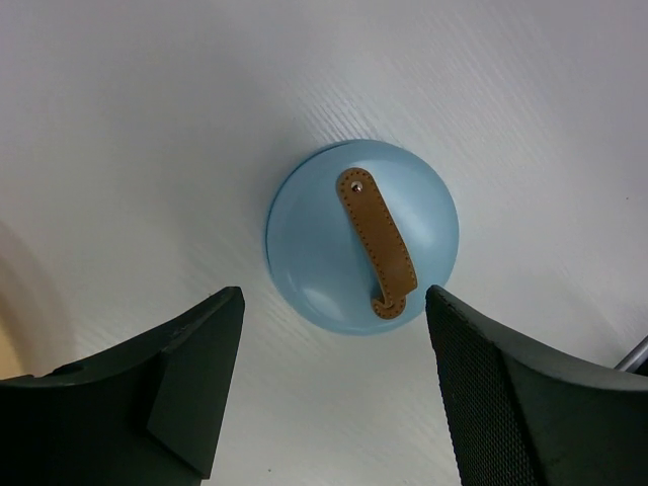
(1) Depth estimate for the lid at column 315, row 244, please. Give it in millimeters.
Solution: 200 mm
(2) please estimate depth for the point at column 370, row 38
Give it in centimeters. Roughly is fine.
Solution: 20 cm
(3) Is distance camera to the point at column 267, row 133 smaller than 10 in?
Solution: Yes
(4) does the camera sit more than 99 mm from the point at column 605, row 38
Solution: Yes
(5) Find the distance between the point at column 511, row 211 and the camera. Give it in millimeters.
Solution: 239 mm
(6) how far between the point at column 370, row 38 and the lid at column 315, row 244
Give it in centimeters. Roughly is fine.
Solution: 11 cm
